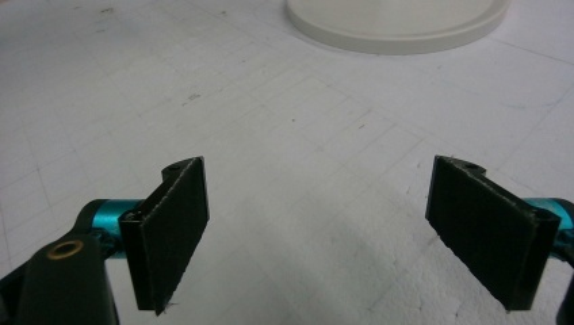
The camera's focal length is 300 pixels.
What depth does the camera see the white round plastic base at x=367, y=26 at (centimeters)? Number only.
24.4

